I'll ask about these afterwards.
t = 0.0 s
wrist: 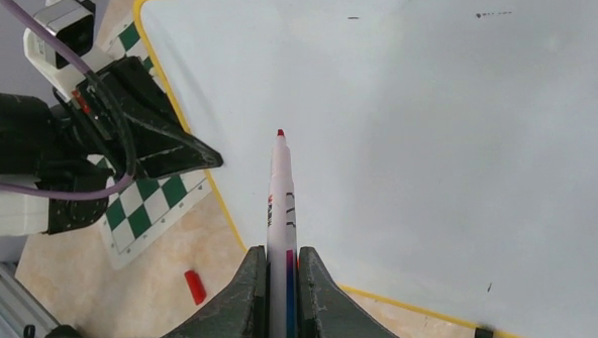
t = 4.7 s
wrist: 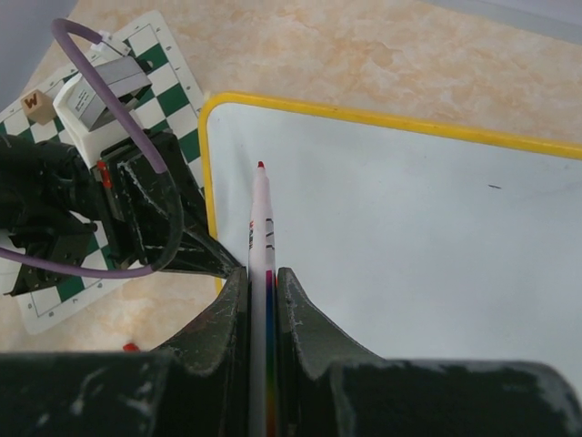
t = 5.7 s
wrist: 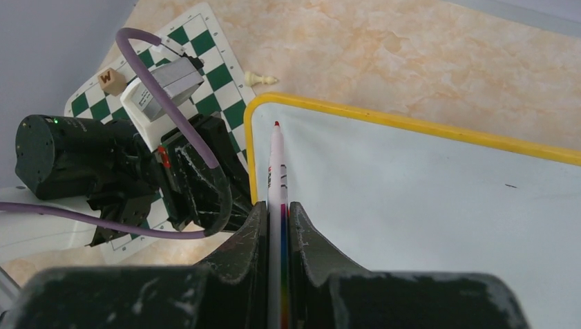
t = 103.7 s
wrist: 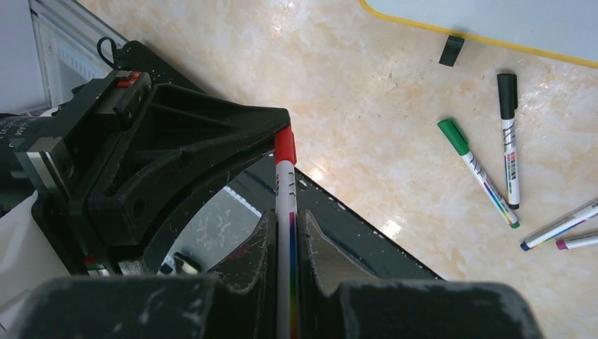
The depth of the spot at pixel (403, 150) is 34.6cm.
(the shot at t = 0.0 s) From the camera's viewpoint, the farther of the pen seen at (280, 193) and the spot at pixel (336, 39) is the spot at pixel (336, 39).
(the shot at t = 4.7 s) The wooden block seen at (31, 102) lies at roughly 51.9cm from the camera.
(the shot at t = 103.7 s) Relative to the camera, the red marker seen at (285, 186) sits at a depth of 15.4cm.
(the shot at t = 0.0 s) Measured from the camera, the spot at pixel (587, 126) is 21.0cm away.
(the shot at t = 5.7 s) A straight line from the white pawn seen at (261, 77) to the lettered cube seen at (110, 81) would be 26.1cm long.
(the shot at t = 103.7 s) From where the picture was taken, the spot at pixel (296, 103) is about 38.0cm away.
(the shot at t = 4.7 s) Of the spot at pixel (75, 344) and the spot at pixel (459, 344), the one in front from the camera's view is the spot at pixel (459, 344).
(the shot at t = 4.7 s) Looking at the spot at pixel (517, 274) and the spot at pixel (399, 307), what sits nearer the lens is the spot at pixel (517, 274).
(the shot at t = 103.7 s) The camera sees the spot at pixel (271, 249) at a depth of 9.2cm.
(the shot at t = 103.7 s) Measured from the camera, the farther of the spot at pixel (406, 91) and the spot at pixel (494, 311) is the spot at pixel (406, 91).
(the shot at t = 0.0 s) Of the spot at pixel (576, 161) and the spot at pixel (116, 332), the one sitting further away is the spot at pixel (116, 332).
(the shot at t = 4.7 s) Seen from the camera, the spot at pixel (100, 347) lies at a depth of 45.1cm.
